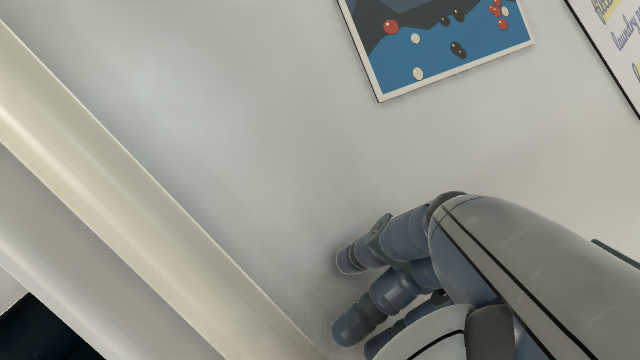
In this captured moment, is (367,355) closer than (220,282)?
No

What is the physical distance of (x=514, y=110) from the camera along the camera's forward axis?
28.3 cm

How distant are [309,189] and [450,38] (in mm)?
131

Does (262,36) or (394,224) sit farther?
(262,36)

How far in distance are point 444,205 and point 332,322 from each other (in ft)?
0.308

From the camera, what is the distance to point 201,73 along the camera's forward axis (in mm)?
195

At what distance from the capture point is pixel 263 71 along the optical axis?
20.8 cm

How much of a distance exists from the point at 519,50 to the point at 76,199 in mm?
276

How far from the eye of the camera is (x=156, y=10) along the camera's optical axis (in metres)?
0.189

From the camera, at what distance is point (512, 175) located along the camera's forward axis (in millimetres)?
274

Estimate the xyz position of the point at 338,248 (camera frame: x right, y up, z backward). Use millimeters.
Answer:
(9, -33, -213)

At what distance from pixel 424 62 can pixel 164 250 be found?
18.2 cm

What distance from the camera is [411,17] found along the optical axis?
251mm

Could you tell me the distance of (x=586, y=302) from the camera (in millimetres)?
67

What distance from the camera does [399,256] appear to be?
0.517 feet

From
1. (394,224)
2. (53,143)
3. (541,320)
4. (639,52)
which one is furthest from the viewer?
(639,52)

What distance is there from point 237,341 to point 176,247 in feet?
0.112

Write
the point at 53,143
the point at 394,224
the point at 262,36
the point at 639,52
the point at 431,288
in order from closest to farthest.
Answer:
the point at 53,143 < the point at 394,224 < the point at 431,288 < the point at 262,36 < the point at 639,52

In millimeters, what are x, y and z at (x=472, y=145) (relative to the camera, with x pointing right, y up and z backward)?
(89, 20, -262)

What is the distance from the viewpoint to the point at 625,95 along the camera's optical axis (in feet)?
1.116

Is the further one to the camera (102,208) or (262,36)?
(262,36)

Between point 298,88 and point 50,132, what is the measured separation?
118mm

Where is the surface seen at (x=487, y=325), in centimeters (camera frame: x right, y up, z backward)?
(2.9, -2.5, -7.7)
